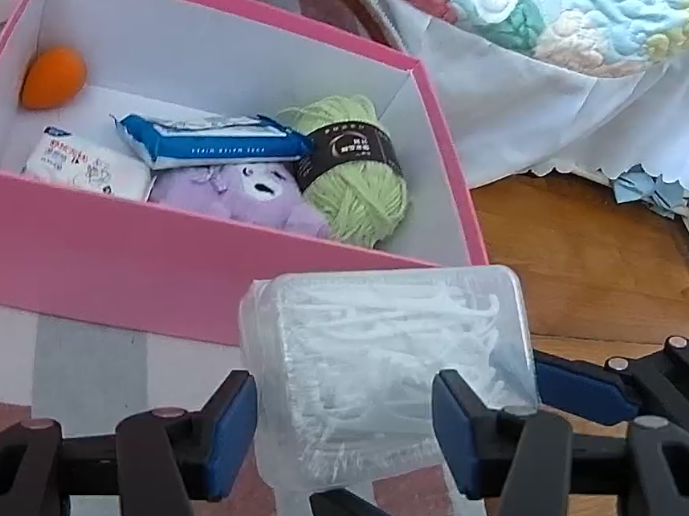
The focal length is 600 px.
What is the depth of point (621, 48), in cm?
44.6
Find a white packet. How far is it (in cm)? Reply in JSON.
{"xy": [87, 165], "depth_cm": 34.6}
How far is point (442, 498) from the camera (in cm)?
35.6
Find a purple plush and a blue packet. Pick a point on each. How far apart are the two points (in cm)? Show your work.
Purple plush: pixel (247, 201), depth ≈ 36.7 cm
Blue packet: pixel (215, 141), depth ≈ 36.6 cm
Offset across the image ≈ 4.3 cm
Depth offset = 36.7 - 36.6 = 0.1 cm
Total distance = √(offset across the image² + depth offset²) = √(4.3² + 0.1²) = 4.3 cm
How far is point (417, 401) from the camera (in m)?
0.156
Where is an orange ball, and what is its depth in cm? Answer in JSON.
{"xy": [55, 75], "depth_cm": 36.6}
